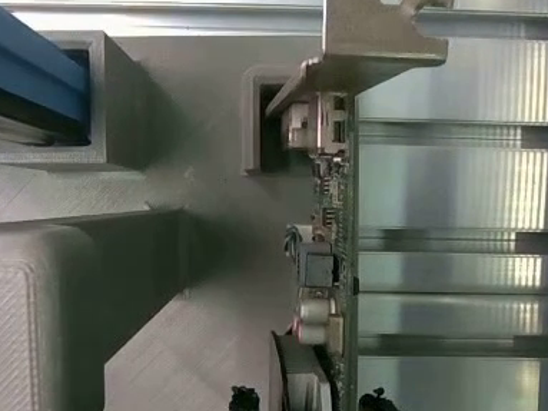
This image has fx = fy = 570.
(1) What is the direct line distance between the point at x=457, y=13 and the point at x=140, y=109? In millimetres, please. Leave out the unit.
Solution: 120
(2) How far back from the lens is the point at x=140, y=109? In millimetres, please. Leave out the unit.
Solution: 196
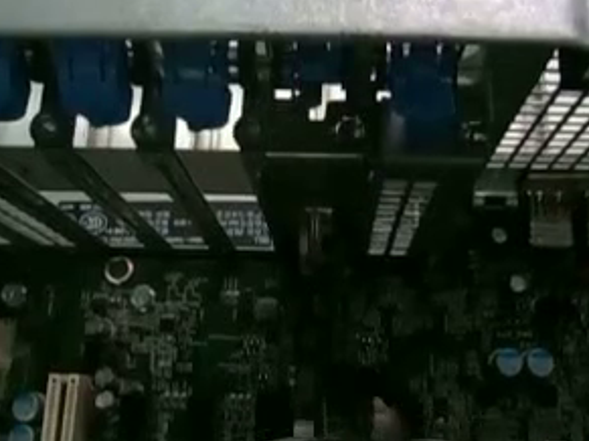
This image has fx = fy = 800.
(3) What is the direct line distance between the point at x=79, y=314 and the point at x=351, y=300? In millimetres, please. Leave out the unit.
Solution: 86
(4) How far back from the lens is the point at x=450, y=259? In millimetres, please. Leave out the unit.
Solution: 257
